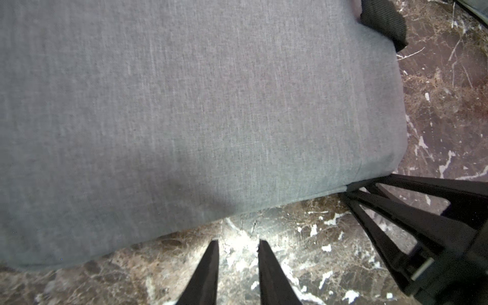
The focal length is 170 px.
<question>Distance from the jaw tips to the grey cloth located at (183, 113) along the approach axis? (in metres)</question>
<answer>0.032 metres in the pointing direction.</answer>
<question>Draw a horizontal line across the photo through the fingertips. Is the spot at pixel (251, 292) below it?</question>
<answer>Yes.</answer>
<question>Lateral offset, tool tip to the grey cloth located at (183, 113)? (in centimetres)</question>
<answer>Looks like 3.1 centimetres left.</answer>
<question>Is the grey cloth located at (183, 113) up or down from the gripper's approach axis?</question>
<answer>It's up.</answer>
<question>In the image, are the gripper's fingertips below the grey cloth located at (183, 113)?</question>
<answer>Yes.</answer>
